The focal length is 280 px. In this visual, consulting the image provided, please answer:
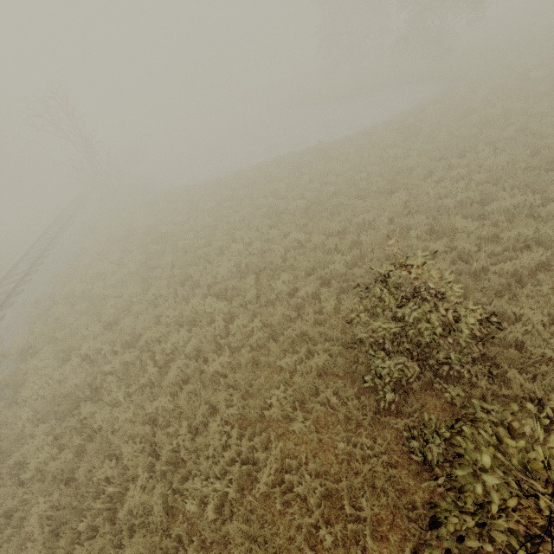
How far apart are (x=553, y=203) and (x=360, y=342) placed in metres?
6.67

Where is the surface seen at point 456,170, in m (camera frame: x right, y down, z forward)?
(6.21, -3.70, 9.58)

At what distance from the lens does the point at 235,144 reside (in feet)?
93.8

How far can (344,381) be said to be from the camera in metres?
5.72

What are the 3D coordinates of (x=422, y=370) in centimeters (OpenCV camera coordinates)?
(269, 172, 511)

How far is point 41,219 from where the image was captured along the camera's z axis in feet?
88.7

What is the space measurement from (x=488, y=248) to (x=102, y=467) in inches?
384

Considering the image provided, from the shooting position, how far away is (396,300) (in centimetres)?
419

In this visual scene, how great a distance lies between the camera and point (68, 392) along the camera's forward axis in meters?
7.43

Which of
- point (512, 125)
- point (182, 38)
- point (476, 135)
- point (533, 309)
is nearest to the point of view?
point (533, 309)

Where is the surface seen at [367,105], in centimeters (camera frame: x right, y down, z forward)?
(790, -1501, 2420)

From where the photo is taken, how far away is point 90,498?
5.16m

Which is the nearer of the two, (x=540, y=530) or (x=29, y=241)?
(x=540, y=530)

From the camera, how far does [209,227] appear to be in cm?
1398

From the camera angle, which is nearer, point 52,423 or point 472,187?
point 52,423

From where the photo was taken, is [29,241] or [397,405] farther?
[29,241]

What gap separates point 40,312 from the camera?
11180 millimetres

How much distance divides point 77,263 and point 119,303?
6801 mm

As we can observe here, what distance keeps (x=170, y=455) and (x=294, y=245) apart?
23.1 feet

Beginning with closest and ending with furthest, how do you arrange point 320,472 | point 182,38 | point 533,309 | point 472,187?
point 320,472 → point 533,309 → point 472,187 → point 182,38
